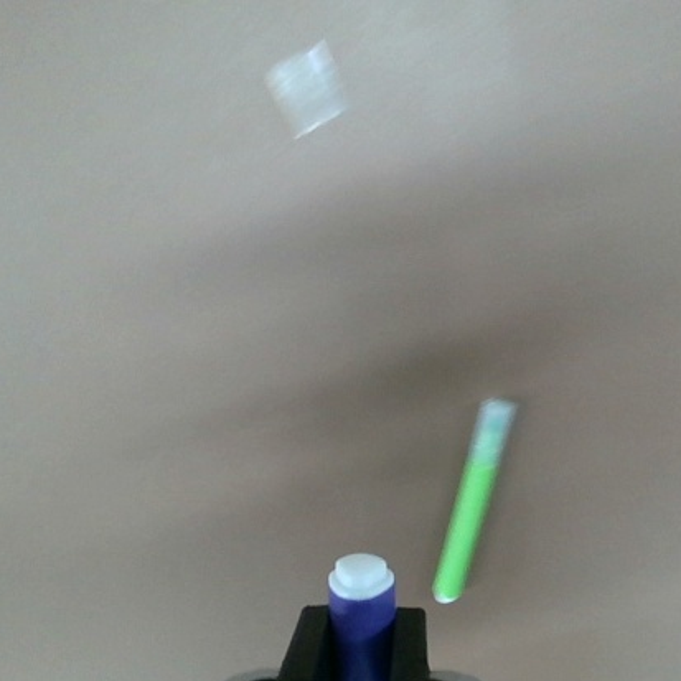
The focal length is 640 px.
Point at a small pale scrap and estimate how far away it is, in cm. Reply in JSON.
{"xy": [305, 81], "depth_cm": 28.1}
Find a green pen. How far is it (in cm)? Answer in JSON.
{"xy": [497, 413], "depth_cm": 34.2}
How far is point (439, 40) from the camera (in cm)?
27.4
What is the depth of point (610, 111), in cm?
28.6
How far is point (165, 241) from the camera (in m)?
0.31
